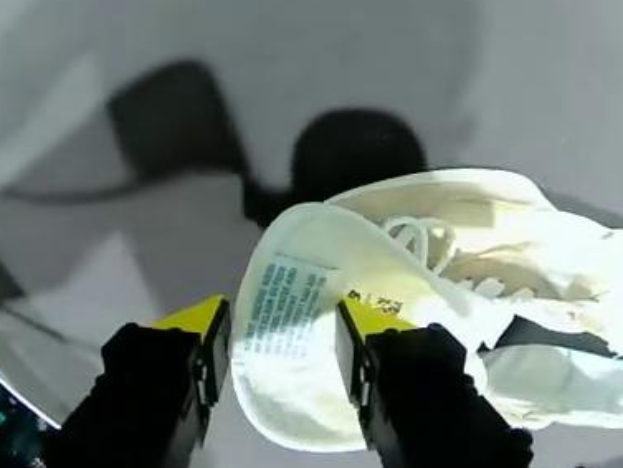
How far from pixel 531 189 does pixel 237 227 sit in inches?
6.53

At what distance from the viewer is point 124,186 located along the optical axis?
20.2 centimetres

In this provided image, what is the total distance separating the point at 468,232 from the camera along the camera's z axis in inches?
6.69

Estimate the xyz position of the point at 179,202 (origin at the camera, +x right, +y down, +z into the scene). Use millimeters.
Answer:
(-79, -17, 199)

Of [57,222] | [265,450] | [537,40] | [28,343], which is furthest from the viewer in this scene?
[28,343]

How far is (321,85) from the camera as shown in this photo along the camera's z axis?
17.0 centimetres

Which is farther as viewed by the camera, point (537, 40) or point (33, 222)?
point (33, 222)

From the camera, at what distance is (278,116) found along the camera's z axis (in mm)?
178

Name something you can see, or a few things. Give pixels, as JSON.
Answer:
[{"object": "white padded tongue", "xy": [276, 348]}]

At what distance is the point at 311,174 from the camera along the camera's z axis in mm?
185

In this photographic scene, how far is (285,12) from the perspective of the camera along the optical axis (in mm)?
161

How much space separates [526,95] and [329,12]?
0.391 ft

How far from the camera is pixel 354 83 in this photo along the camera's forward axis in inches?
6.61

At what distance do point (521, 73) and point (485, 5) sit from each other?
0.141 feet

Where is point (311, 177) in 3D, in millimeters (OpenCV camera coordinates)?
(0, -30, 185)

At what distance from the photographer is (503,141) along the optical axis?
0.166 m

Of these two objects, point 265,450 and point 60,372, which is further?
point 60,372

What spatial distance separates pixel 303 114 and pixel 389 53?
57mm
